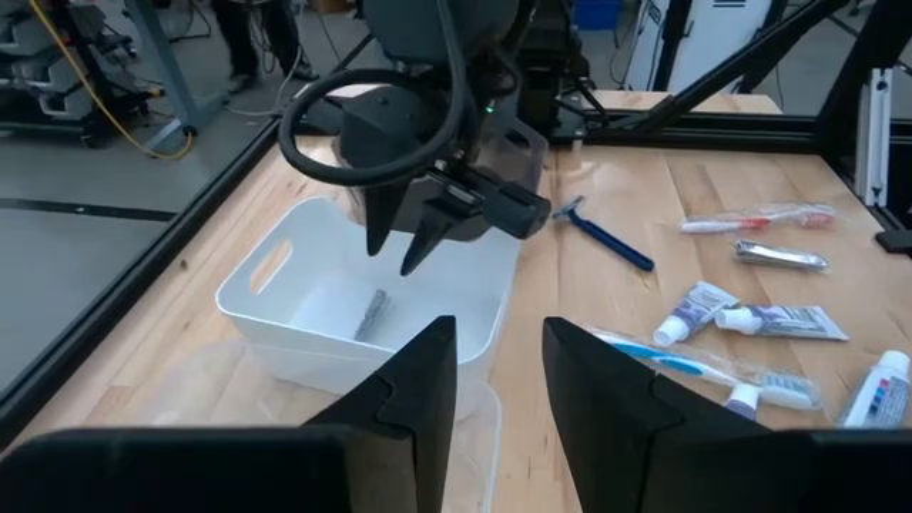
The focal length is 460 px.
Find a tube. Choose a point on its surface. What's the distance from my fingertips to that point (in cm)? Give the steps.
Where the fingertips would meet: at (502, 341), depth ≈ 11.0 cm
Tube: at (704, 299), depth ≈ 39.6 cm
Ahead = object depth − fingertip depth = 39.6 − 11.0 = 28.6 cm
Right of the fingertips ≈ 20.1 cm
Down from the fingertips ≈ 1.5 cm
Straight-line distance = √(ahead² + right² + down²) = √(28.6² + 20.1² + 1.5²) = 35.0 cm
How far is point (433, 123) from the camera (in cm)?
24.3
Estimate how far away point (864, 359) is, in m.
0.354
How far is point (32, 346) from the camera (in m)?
1.455
